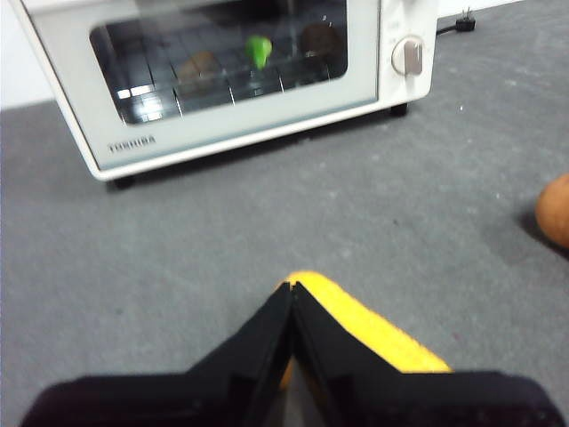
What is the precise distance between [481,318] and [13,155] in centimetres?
55.3

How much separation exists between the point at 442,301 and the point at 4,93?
2.413 ft

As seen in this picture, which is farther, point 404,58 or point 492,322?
point 404,58

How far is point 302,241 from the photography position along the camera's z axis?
324 millimetres

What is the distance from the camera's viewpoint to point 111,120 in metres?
0.355

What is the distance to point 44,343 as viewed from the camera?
0.270 m

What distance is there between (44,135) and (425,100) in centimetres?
50.6

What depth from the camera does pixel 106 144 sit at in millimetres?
366

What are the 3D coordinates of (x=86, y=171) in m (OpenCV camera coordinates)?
(-0.230, -0.048, 0.456)

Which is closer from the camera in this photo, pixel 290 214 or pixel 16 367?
pixel 16 367

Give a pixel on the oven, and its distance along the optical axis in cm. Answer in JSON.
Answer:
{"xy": [222, 129], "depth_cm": 39.7}

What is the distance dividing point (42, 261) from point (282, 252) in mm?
202

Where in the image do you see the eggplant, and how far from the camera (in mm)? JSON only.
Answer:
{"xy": [260, 49], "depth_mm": 377}

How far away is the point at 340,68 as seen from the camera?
0.406 m

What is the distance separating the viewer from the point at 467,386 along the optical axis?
0.178ft

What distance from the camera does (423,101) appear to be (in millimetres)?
509

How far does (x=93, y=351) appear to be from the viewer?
0.857ft

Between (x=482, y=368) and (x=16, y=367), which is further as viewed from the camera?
(x=16, y=367)

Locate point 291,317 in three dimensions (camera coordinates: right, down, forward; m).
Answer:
(0.000, 0.028, 0.109)
